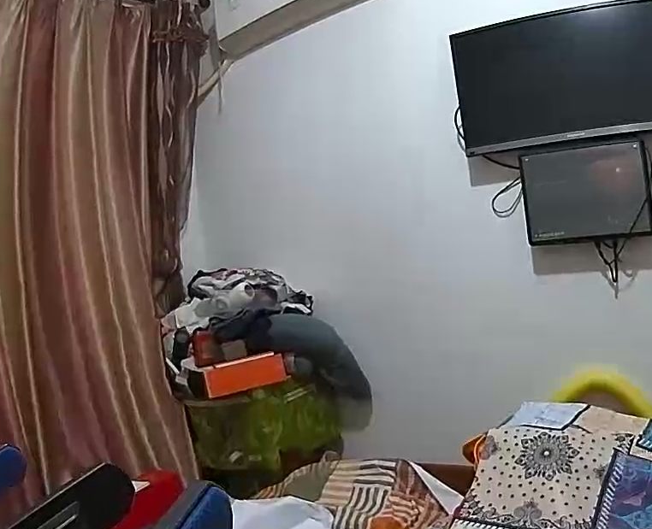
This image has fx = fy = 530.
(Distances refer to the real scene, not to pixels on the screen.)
Measured point to point, pixel column 258, row 124 and pixel column 392, row 118 are 0.67 m apart.
The camera depth at pixel column 392, row 118 is 1.89 m.
The distance between the lens and pixel column 542, row 319 is 1.60 m.
The distance separating pixel column 214, row 427 and pixel column 269, row 496 is roughly 0.58 m.
As the crow flies, pixel column 542, row 319 to pixel column 287, row 246 is 1.08 m.
The distance from the camera to pixel column 258, row 124 is 2.29 m.
Out of pixel column 287, row 246 and pixel column 214, row 427, closest to the camera is pixel column 214, row 427.
